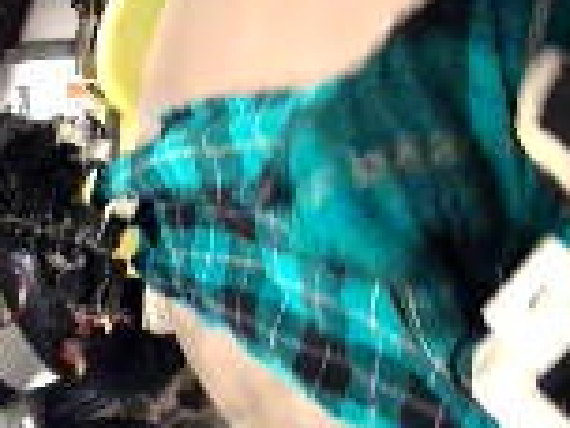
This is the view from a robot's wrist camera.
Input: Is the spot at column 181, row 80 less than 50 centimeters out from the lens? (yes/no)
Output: Yes
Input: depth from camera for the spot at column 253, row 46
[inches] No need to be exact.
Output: Looks like 9 inches.
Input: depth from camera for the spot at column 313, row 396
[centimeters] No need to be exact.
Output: It's 18 centimeters away.
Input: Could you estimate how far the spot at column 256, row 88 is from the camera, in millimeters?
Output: Maybe 225 millimeters.
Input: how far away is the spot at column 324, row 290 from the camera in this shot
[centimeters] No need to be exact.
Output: I'd estimate 17 centimeters.
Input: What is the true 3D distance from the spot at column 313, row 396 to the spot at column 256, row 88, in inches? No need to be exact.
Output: It's about 9 inches.
